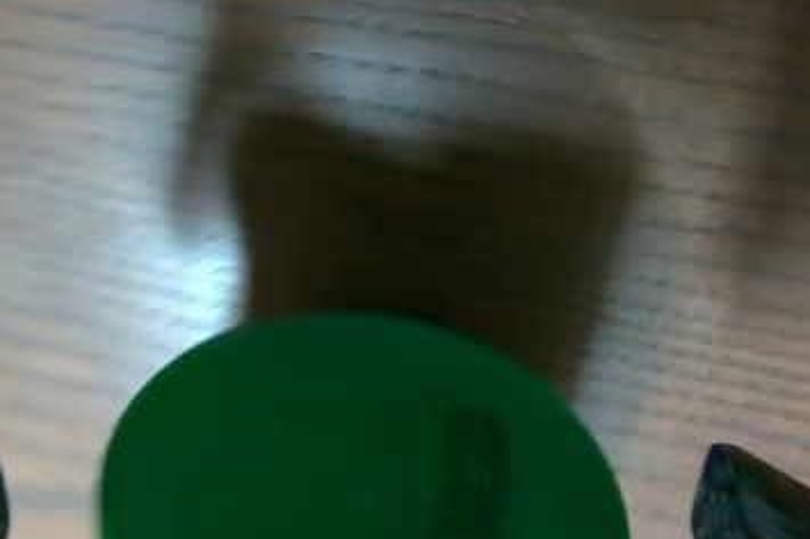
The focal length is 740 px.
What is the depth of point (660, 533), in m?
0.137
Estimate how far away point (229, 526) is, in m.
0.085
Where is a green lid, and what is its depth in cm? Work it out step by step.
Location: (359, 494)
Endpoints: (103, 484), (614, 484)
Span in the image = 614 − 103 = 511 px
Real span ≈ 6.5 cm
Depth = focal length × real span ÷ span in the image = 740 × 6.5 ÷ 511 = 9.4 cm
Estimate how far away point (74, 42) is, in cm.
11.0
